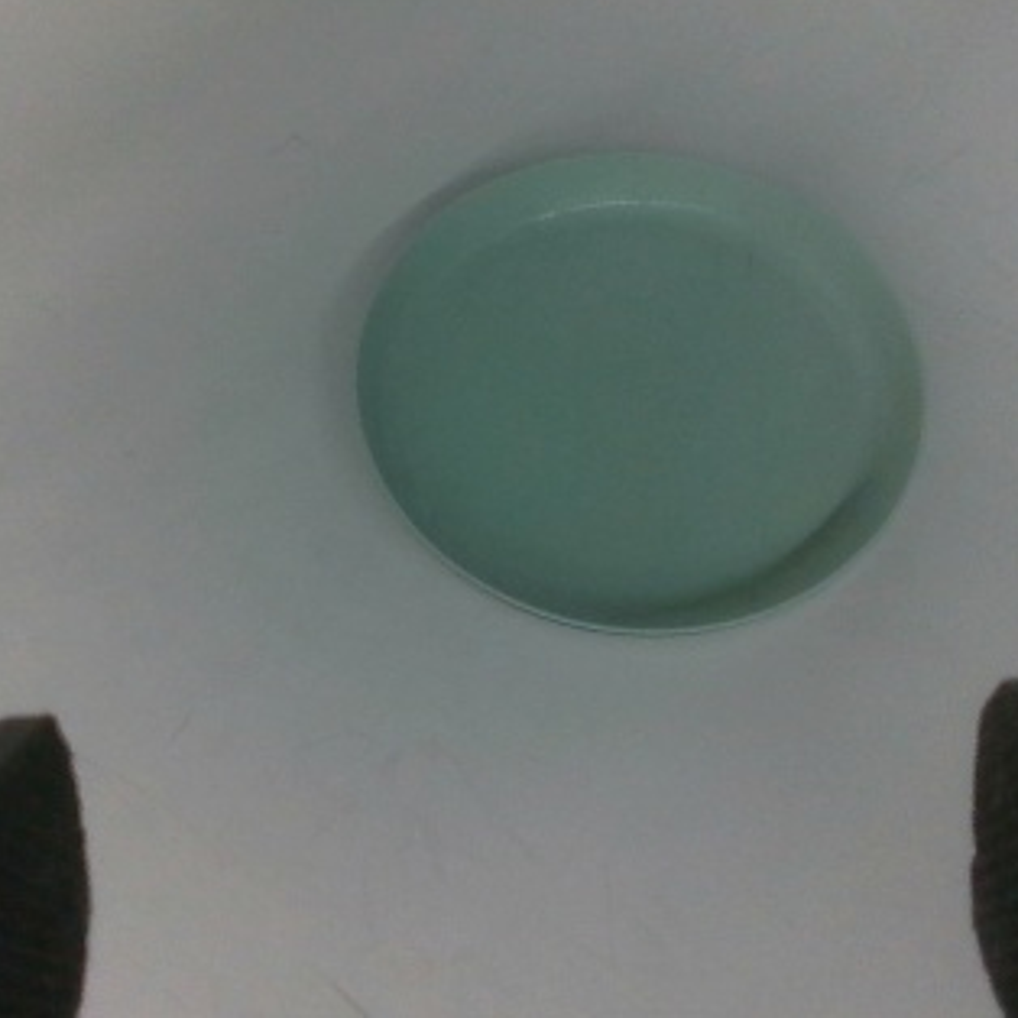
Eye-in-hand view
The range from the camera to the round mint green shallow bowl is 49.7cm.
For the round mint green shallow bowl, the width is 18.6cm.
